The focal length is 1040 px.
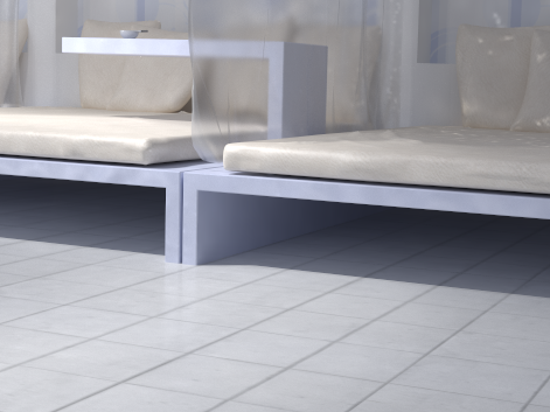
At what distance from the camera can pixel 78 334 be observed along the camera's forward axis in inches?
98.0

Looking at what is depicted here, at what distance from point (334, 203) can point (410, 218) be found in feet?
1.47

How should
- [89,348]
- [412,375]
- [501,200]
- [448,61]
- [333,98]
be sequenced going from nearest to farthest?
[412,375] → [89,348] → [501,200] → [333,98] → [448,61]

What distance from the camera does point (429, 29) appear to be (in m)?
5.21

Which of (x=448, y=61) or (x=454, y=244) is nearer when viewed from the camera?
(x=454, y=244)

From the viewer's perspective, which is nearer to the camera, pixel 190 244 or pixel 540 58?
pixel 190 244

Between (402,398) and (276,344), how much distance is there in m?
0.47

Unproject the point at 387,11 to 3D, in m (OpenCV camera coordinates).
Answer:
(0.53, -0.92, 4.86)

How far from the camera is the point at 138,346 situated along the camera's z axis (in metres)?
2.39

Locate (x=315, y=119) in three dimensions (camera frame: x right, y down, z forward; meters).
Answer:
(0.17, -0.36, 4.25)

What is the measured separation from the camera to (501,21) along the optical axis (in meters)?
5.06

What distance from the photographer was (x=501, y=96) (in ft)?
15.6

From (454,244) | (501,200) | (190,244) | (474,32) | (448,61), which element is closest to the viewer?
(501,200)

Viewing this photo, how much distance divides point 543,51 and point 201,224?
2058 mm

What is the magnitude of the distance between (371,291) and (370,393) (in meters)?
0.99

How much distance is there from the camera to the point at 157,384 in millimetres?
2099

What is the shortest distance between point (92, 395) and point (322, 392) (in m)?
0.44

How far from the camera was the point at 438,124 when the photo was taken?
5.06 m

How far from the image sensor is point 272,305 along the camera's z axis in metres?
2.82

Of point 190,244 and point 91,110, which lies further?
point 91,110

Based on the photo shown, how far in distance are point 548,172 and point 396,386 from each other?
3.34ft

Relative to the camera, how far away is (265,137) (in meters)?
3.89

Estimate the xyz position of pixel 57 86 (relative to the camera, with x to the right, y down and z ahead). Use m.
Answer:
(-1.24, -0.69, 6.09)
